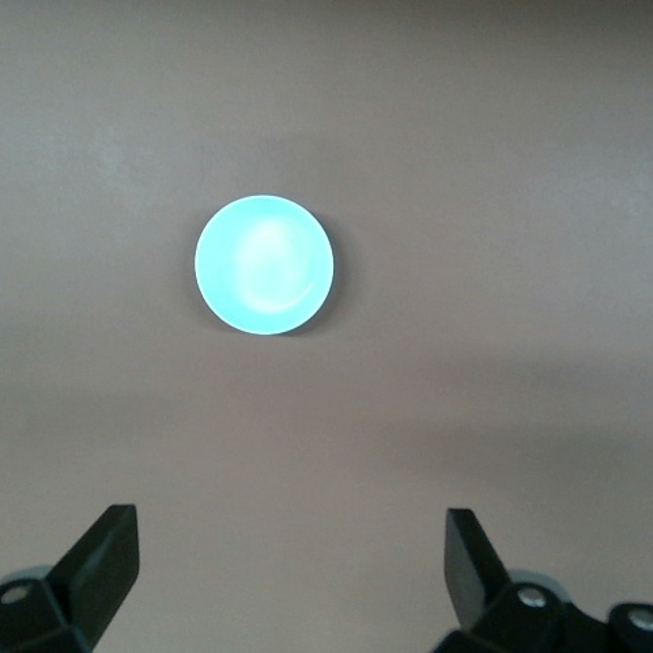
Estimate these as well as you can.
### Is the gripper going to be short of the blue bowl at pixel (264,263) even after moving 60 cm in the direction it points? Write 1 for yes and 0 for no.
0

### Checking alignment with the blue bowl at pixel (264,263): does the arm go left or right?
left

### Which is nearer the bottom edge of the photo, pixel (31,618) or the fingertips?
pixel (31,618)

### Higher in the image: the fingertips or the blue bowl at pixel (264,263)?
the blue bowl at pixel (264,263)

